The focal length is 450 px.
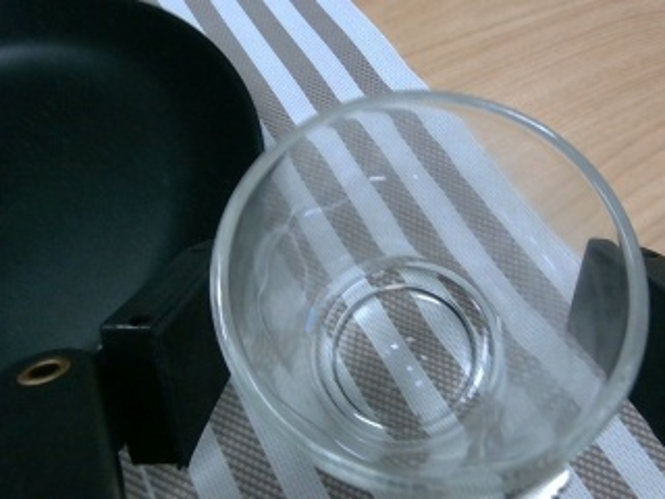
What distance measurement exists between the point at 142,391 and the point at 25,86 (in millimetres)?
190

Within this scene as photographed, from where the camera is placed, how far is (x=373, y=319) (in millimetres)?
154

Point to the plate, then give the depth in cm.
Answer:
(59,156), 19.0 cm

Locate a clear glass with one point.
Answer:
[422,312]

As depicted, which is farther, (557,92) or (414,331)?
(557,92)

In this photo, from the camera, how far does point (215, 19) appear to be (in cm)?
22.9

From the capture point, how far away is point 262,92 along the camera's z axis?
0.678 feet

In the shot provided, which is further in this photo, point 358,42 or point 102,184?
point 358,42

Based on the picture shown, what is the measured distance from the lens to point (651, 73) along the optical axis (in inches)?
7.63

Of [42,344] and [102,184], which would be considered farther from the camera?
[102,184]

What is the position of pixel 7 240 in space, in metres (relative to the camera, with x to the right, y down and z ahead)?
(-0.119, -0.003, 0.177)

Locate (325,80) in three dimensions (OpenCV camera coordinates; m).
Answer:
(-0.003, -0.077, 0.207)

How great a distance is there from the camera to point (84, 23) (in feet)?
0.666

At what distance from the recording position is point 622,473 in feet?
0.432

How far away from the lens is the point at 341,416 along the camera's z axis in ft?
0.438

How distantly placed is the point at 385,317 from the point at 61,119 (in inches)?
6.20

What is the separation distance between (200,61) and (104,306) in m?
0.101

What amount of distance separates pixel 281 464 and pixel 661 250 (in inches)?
6.18

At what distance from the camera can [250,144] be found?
16.4 centimetres
